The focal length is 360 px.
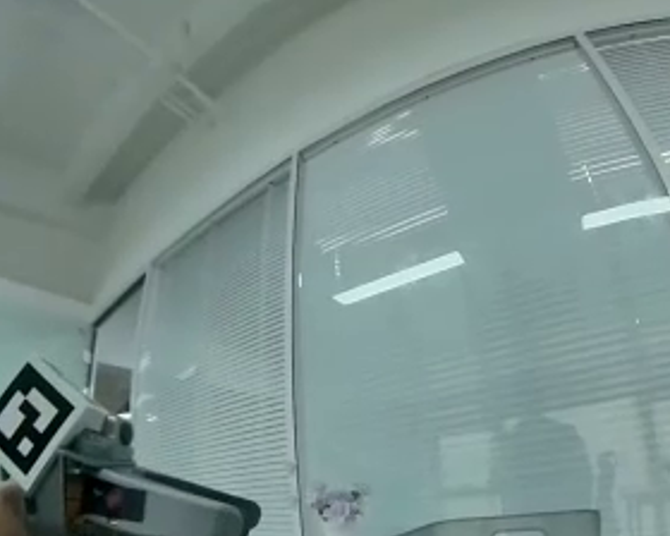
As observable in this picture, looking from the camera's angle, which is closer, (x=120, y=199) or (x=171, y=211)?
(x=171, y=211)

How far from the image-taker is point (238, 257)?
1570 mm

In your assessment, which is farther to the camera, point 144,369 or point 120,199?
point 120,199

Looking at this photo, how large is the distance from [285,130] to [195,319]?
0.917 m

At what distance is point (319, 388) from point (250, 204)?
3.238ft

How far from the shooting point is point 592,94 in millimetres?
914

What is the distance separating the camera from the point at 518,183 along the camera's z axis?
0.907 m

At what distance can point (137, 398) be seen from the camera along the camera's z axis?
1.705 meters

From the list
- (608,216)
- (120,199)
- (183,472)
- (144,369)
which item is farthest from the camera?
(120,199)

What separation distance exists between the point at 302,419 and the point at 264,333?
0.369 metres

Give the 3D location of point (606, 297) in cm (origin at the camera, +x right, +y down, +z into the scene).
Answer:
(56.2, 2.4, 63.6)

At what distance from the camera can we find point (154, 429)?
4.949ft

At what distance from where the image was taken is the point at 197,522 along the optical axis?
0.177m

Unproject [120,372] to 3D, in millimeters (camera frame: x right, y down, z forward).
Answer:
(-1361, 548, 2149)

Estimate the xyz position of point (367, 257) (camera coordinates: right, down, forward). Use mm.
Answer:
(93, -33, 1099)

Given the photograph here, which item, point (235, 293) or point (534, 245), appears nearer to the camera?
point (534, 245)

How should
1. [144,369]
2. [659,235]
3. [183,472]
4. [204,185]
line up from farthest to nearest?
[204,185] → [144,369] → [183,472] → [659,235]

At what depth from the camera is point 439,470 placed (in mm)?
679

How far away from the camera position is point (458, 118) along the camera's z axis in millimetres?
1157

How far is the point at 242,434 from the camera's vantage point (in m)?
1.124

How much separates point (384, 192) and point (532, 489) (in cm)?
94.9

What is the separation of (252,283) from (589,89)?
4.202 ft

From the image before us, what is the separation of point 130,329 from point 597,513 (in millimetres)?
2402
